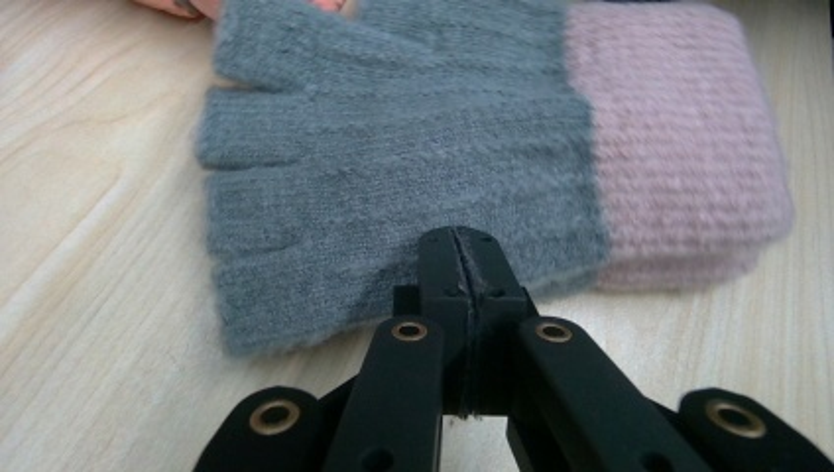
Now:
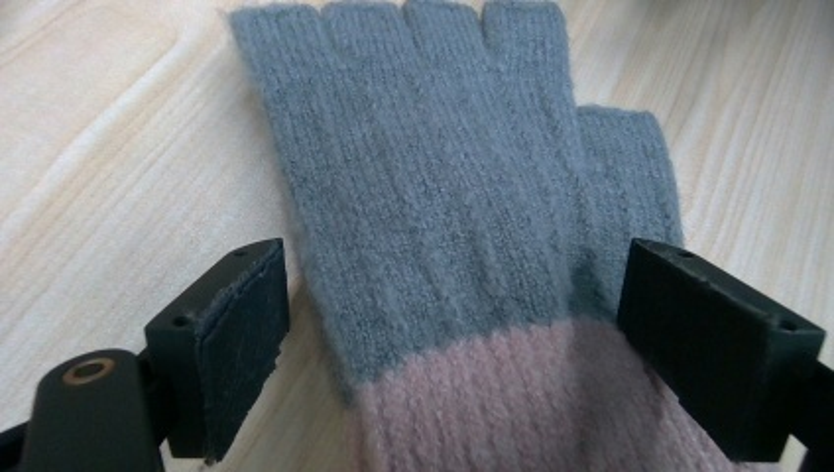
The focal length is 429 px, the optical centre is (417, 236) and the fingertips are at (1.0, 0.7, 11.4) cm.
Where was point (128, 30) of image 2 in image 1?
[69, 172]
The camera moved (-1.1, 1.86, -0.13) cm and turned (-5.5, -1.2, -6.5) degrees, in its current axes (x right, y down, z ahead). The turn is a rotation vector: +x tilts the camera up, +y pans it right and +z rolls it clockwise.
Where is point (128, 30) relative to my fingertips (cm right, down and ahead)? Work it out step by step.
Match in image 1: (69, 172)
Lens distortion: small
Without the rotation = (69, 172) rotated by (5.5, 1.2, 6.5) degrees = (88, 92)
Parallax in y = 92 - 30 = 62 px
Pixels from centre = 92 - 236 = -144 px
Depth = (focal length * move down - pixels from centre * move ahead) / parallax = (429 * 1.86 - (-144) * (-0.13)) / 62 = (797.94 - 18.72) / 62 = 779.22 / 62 = 12.6 cm
Right of the camera = (x - centre x) * depth / focal length = (128 - 417) * 12.6 / 429 = -8.5 cm
Down from the camera = (y - centre y) * depth / focal length = (30 - 236) * 12.6 / 429 = -6.1 cm
From the fingertips = (right, down, depth) - fingertips = (-8.5, -6.1, 12.6) - (1.0, 0.7, 11.4) = (-9.5, -6.8, 1.2) cm
Would the fingertips close on that exact spot? no
